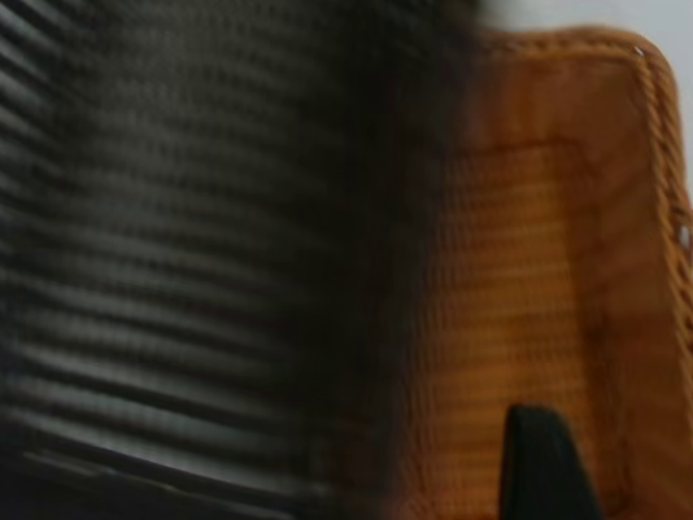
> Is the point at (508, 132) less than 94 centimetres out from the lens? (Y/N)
Y
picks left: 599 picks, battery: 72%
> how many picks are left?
There are 599 picks left.
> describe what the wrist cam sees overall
A dark, ribbed or woven surface fills the left side, close to the camera and blurred. Behind it on the right is an orange-brown woven basket with a braided rim, on a pale grey surface. A dark tip, probably a gripper finger, pokes in at the bottom.
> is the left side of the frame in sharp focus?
No, the left side is quite blurry.
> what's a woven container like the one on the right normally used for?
Holding or carrying small items
